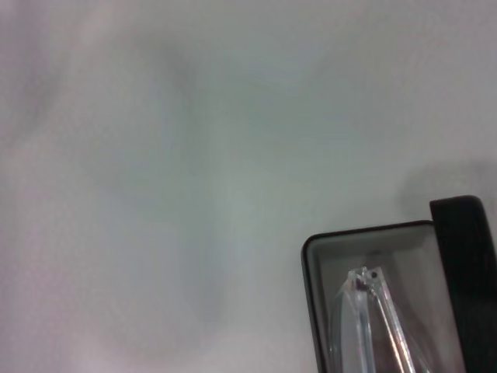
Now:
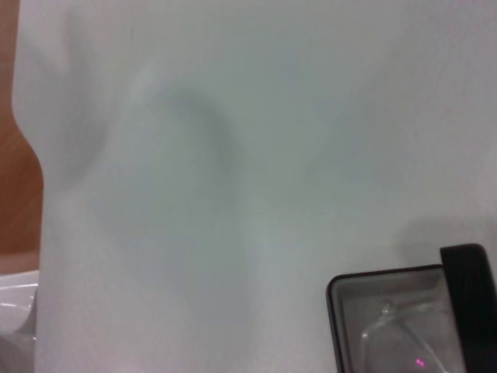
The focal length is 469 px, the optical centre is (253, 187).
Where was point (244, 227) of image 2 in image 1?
[210, 183]
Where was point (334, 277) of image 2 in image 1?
[310, 237]
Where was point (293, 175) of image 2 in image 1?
[265, 122]
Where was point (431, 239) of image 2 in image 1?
[420, 191]
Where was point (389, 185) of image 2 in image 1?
[374, 131]
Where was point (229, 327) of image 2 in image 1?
[194, 294]
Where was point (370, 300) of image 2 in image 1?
[350, 261]
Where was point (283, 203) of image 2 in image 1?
[254, 155]
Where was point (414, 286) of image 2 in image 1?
[400, 244]
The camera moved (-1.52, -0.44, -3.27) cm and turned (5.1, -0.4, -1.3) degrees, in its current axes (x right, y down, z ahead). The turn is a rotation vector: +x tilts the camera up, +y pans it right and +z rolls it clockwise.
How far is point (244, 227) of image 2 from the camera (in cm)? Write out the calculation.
In image 1: (210, 183)
Lens distortion: small
Corrected for the turn = (210, 183) rotated by (-5.1, 0.4, 1.3) degrees = (213, 224)
Disparity in x = 213 - 244 = -31 px
Pixels from centre = 213 - 253 = -40 px
Depth = (focal length * move right - pixels from centre * move ahead) / disparity = (469 * (-1.52) - (-40) * (-3.27)) / (-31) = (-712.88 - 130.8) / (-31) = -843.68 / (-31) = 27.2 cm
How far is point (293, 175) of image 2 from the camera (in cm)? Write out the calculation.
In image 1: (265, 122)
Lens distortion: small
Corrected for the turn = (265, 122) rotated by (-5.1, 0.4, 1.3) degrees = (269, 164)
Disparity in x = 269 - 293 = -24 px
Pixels from centre = 269 - 253 = 16 px
Depth = (focal length * move right - pixels from centre * move ahead) / disparity = (469 * (-1.52) - 16 * (-3.27)) / (-24) = (-712.88 - (-52.32)) / (-24) = -660.56 / (-24) = 27.5 cm
